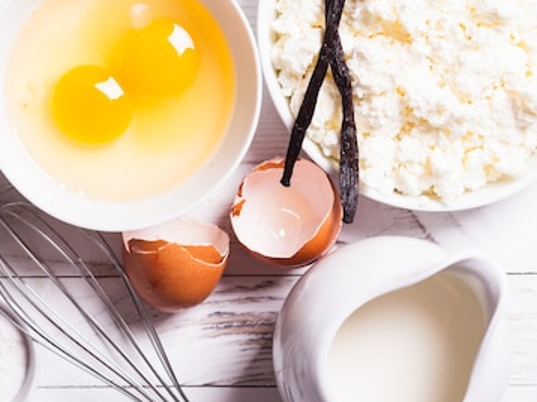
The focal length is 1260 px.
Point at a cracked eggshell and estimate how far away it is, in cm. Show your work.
Location: (176, 263)
Endpoints: (126, 273), (227, 249)
Size in the image = sqrt((227 - 126)**2 + (273 - 249)**2) = 104 px
True size ~ 4.2 cm
Depth = focal length * true size / size in the image = 1260 * 4.2 / 104 = 50.9 cm
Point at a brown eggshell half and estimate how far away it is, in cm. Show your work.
Location: (287, 213)
Endpoints: (231, 216), (341, 210)
Size in the image = sqrt((341 - 231)**2 + (216 - 210)**2) = 110 px
True size ~ 4.6 cm
Depth = focal length * true size / size in the image = 1260 * 4.6 / 110 = 52.7 cm
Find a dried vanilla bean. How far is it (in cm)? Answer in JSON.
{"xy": [332, 35], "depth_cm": 50.7}
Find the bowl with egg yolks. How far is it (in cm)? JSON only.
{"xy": [117, 87], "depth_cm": 53.8}
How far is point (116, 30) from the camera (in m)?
0.548
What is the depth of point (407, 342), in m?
0.490
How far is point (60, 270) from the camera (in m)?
0.547
